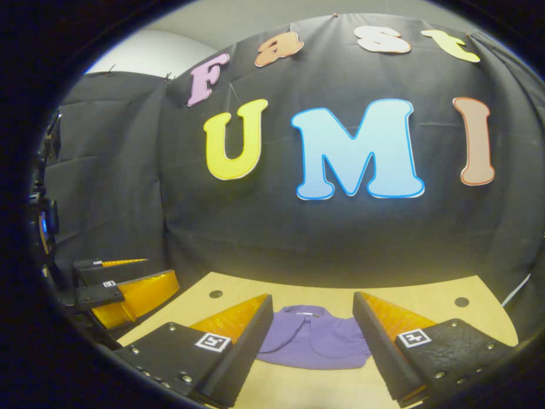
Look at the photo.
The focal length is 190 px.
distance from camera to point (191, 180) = 0.771 m
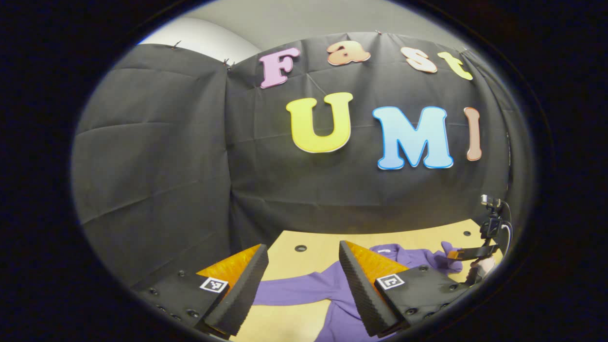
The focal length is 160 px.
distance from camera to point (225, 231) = 0.951 m
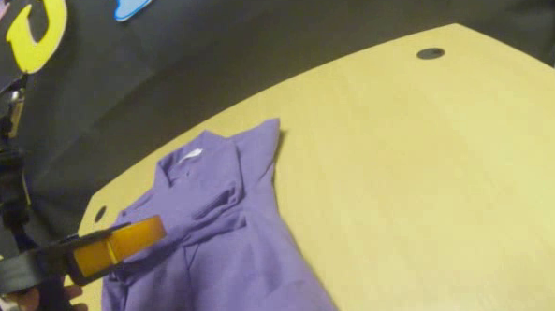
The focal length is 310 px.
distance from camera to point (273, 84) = 0.655 m
